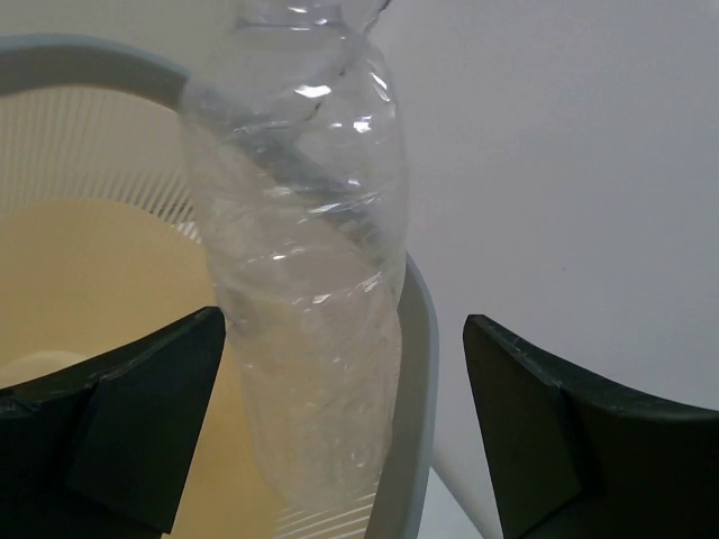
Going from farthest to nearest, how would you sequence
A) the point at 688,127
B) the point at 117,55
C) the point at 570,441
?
the point at 688,127 > the point at 117,55 > the point at 570,441

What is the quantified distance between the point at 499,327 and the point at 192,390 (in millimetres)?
90

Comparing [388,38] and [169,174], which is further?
[388,38]

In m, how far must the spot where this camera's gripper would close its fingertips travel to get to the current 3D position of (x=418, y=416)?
0.087

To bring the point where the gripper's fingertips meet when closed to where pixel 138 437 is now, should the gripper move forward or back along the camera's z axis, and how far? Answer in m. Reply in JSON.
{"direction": "back", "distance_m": 0.054}

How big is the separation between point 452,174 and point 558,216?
131mm

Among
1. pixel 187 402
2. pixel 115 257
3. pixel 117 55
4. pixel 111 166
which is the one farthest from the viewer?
pixel 115 257

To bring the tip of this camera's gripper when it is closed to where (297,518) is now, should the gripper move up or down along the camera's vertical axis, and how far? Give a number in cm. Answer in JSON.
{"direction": "down", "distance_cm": 10.8}

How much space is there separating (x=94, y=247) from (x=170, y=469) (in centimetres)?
22.7

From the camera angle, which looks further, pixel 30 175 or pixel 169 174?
pixel 169 174

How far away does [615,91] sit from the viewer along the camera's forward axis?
1.368 feet

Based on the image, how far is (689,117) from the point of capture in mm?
389

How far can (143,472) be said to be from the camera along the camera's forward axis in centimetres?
9.8

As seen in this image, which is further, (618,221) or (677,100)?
(618,221)

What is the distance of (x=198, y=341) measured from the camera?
0.129m

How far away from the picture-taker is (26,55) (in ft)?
0.640

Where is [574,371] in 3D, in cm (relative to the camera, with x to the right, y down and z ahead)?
(4.6, 2.1, 9.4)

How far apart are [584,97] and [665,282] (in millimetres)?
198

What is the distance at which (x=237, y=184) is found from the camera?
289 mm

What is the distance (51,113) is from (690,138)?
0.487 meters

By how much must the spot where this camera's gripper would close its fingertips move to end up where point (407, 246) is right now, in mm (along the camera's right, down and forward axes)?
(69, -52, 432)

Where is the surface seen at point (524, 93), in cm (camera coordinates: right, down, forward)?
(17.4, -19.1, 46.4)

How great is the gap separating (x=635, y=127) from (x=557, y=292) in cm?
18.0

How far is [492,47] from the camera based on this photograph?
18.58 inches

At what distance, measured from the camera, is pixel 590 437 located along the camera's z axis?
0.069 m

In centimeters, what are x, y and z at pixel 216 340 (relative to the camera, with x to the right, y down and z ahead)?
(-4.7, 2.2, 14.6)

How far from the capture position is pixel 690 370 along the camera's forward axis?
42.8 centimetres
